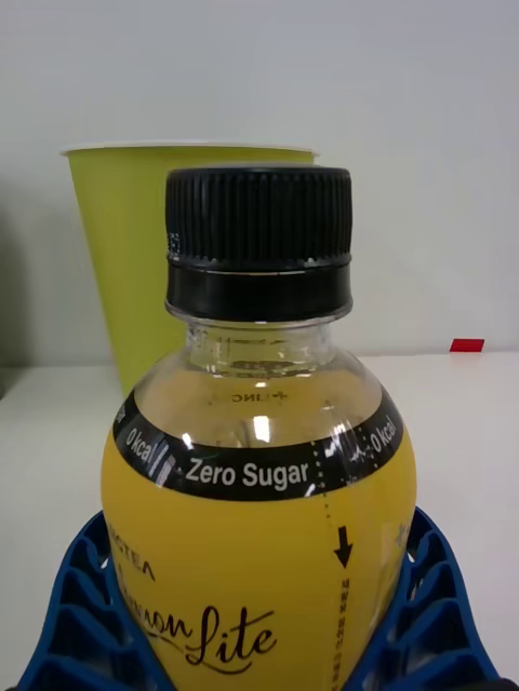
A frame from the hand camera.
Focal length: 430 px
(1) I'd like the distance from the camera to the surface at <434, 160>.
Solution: Around 17.8in
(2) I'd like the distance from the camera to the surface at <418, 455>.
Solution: Around 13.4in
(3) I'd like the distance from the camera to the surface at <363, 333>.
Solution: Around 20.7in
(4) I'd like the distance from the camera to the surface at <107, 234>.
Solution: Around 11.9in
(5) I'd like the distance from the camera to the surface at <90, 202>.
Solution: Around 11.8in
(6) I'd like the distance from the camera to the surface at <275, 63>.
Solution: Around 15.9in
